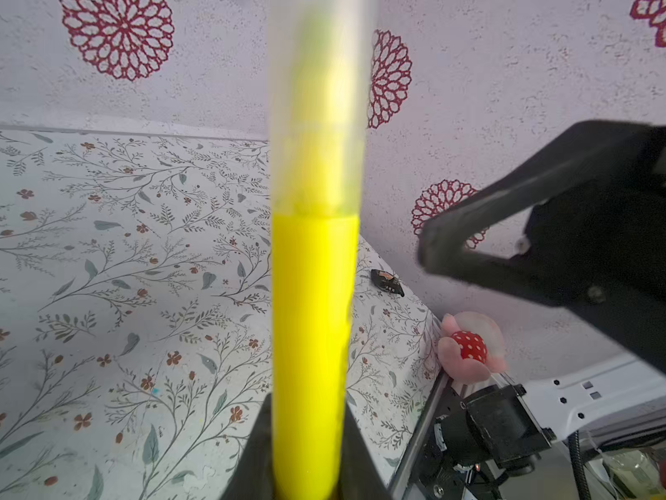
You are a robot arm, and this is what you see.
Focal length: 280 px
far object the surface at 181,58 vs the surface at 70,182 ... the surface at 181,58
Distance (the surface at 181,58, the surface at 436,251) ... 0.670 meters
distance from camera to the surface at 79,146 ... 0.434 meters
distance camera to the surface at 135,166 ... 0.473 meters
